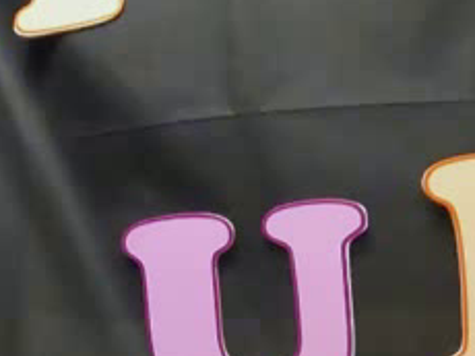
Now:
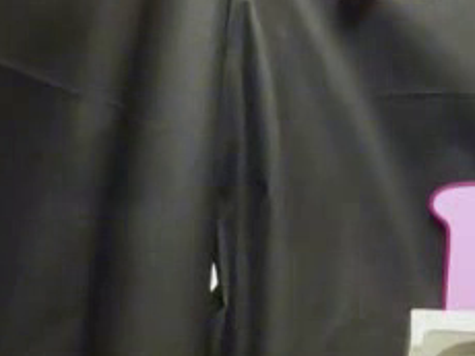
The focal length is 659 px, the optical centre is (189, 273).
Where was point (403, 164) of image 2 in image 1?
[94, 207]
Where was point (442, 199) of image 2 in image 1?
[133, 238]
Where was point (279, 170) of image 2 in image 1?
out of view
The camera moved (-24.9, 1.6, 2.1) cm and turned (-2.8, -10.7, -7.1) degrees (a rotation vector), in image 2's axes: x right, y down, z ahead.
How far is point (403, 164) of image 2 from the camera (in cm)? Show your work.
Match in image 1: (94, 207)
Lens distortion: too large to triangulate
Estimated depth ≈ 83.3 cm
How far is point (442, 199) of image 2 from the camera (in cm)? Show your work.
Match in image 1: (133, 238)
Lens distortion: too large to triangulate
Estimated depth ≈ 80.4 cm
